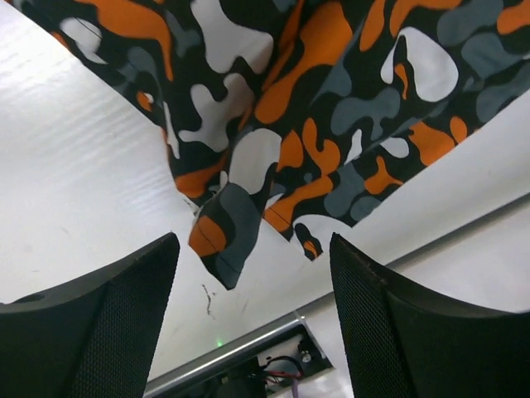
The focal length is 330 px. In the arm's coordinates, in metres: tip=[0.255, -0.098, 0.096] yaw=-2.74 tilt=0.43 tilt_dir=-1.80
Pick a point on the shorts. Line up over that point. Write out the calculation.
Shorts: at (224, 240)
Where the gripper would land: (250, 235)
Error right in the picture: about -0.012 m
Error up in the picture: about -0.001 m
Picture right, in the arm's axes = (cos(yaw), sin(yaw)) = (cos(-2.74), sin(-2.74)) = (-0.920, -0.391)
Picture up, in the arm's axes = (-sin(yaw), cos(yaw)) = (0.391, -0.920)
Move = error right * picture right + error up * picture up = -0.012 * (-0.920, -0.391) + (-0.001) * (0.391, -0.920) = (0.011, 0.006) m
Target = tip + move = (0.255, -0.098) + (0.011, 0.006) = (0.266, -0.092) m
Distance to move = sqrt(0.011^2 + 0.006^2) = 0.013 m
Already lined up (within 0.02 m)? 0.013 < 0.02, so yes
